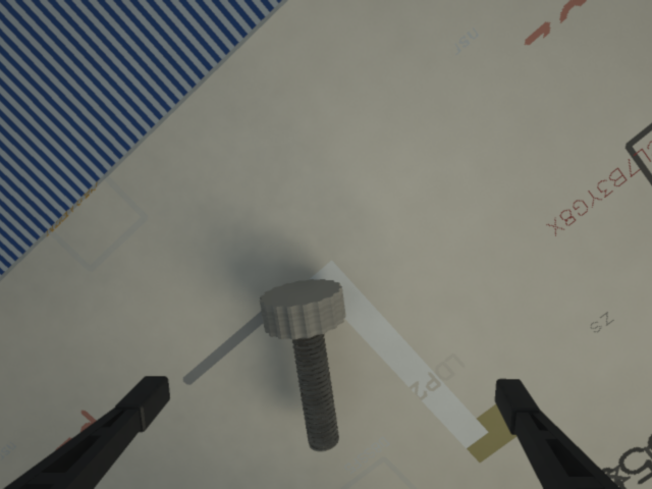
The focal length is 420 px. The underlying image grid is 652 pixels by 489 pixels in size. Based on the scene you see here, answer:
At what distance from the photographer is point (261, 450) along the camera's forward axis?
180 millimetres

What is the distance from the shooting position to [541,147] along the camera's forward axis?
0.144 m

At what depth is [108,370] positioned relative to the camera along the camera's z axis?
0.178 m

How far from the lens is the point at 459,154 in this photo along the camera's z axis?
0.484ft

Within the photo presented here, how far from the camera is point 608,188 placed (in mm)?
145

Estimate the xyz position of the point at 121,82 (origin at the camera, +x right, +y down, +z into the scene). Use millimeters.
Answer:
(-494, -398, 1087)

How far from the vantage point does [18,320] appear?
176 mm

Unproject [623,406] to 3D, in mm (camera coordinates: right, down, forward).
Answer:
(123, 67, 162)

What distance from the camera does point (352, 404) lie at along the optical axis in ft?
0.565

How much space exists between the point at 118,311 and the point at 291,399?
7.6 centimetres

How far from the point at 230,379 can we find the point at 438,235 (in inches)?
3.97

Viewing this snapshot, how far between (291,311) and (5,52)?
1315mm

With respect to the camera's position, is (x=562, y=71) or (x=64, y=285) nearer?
(x=562, y=71)

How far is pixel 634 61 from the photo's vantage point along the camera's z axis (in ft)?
0.445

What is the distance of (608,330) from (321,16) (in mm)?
159
